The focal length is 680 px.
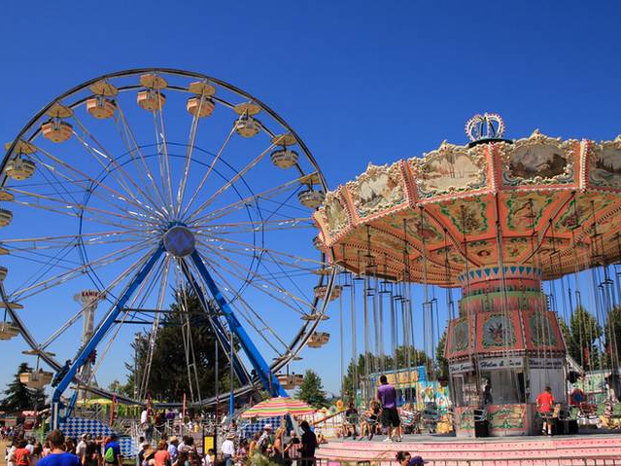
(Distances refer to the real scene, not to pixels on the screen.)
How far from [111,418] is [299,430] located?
6113 mm

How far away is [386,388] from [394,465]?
2.16 meters

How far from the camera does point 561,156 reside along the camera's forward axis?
11653mm

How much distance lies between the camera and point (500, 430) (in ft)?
42.4

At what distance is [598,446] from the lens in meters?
10.1

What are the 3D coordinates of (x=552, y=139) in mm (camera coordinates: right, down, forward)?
(4161, -1604, 11532)

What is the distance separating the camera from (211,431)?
21.2 metres

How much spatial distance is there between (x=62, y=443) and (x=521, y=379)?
35.3ft

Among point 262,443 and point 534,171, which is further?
point 262,443

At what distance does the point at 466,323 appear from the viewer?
1506 centimetres

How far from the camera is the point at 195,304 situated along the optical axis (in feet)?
135

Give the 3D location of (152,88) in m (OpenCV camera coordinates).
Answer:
(-5.43, -4.96, 23.28)

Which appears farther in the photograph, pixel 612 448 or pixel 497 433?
pixel 497 433

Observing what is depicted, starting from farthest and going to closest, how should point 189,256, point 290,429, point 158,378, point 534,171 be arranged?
point 158,378
point 189,256
point 290,429
point 534,171

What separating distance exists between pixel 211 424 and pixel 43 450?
1177 centimetres

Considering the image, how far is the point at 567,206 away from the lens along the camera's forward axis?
42.4 ft

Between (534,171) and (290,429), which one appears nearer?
(534,171)

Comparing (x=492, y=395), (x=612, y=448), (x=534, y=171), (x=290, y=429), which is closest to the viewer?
(x=612, y=448)

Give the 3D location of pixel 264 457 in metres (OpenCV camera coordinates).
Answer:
(-0.69, 3.41, 10.27)

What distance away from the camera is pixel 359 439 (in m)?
13.8

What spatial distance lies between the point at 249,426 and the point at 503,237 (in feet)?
34.5

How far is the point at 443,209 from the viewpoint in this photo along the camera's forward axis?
13058mm

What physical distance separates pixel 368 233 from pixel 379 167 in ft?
7.36
